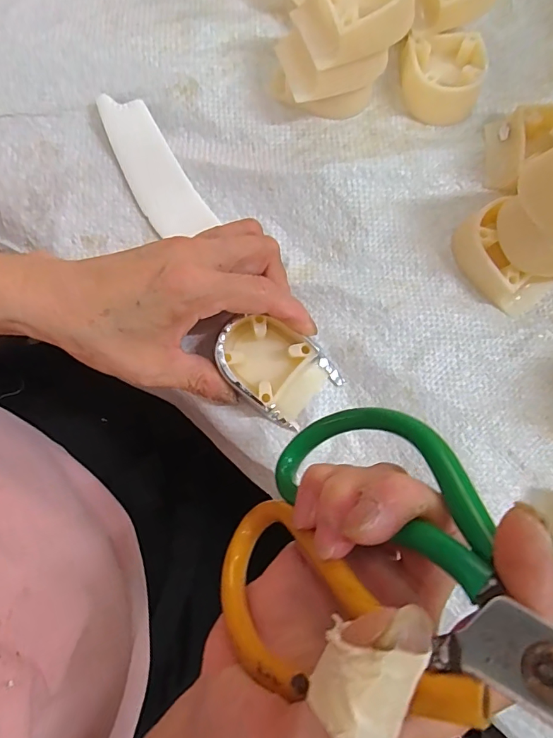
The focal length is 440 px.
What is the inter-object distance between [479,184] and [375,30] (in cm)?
10.6

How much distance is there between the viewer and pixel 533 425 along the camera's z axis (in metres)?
0.245

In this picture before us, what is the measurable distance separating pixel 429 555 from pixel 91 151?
29.1cm

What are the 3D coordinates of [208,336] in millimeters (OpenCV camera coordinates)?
(-39, -19, 257)

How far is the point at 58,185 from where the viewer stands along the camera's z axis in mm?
273

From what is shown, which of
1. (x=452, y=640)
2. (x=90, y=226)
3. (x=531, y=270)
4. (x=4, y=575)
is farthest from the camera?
(x=90, y=226)

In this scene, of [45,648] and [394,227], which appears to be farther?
[394,227]

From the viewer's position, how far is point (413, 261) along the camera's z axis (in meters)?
0.264

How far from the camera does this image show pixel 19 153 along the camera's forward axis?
278mm

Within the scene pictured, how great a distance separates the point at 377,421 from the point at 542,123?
8.67 inches

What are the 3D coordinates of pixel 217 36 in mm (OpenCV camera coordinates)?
(-38, -215, 286)

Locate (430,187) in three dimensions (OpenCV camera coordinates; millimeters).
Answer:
(95, -111, 272)

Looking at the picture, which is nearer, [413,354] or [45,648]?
[45,648]

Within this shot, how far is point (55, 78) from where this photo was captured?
277mm

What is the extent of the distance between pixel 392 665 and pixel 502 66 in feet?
1.145

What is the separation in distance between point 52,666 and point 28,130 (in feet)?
0.983

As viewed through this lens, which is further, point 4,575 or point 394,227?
point 394,227

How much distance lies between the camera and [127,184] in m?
0.275

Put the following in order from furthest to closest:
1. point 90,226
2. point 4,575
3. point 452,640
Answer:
point 90,226, point 4,575, point 452,640

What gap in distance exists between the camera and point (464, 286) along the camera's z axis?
0.263m

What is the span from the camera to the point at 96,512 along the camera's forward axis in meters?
0.268

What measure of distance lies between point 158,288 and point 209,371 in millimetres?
56

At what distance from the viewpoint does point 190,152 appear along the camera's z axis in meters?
0.277
